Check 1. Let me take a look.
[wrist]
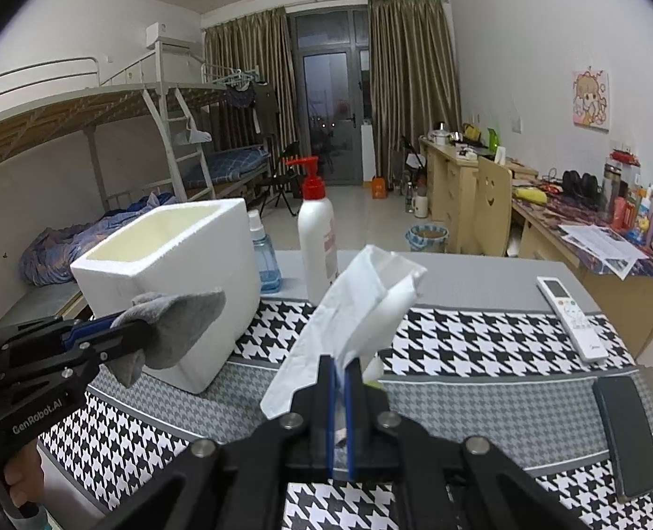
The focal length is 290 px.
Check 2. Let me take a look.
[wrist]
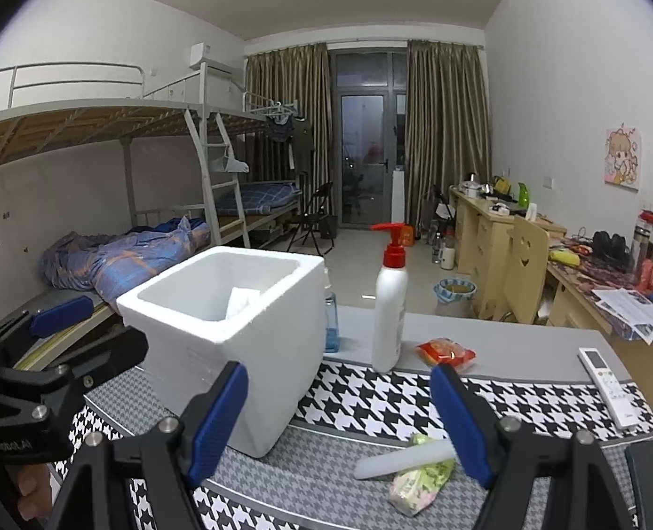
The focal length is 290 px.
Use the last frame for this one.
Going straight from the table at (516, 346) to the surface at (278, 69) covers 428 cm.
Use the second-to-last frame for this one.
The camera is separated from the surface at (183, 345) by 17 cm.
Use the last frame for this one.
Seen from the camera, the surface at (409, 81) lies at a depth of 302 cm.
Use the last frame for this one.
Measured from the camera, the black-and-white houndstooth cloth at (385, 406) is 31 cm away.
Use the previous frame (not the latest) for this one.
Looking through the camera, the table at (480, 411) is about 22 cm away.
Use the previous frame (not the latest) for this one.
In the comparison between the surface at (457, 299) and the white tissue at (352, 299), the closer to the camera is the white tissue at (352, 299).
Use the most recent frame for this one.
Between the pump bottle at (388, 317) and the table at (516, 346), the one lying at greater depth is the table.
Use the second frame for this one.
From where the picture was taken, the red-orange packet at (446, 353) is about 36 cm away.
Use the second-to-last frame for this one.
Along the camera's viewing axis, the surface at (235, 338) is 34 cm out.
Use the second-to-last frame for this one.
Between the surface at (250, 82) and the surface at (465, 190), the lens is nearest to the surface at (465, 190).
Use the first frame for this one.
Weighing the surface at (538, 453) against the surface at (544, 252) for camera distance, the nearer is the surface at (538, 453).
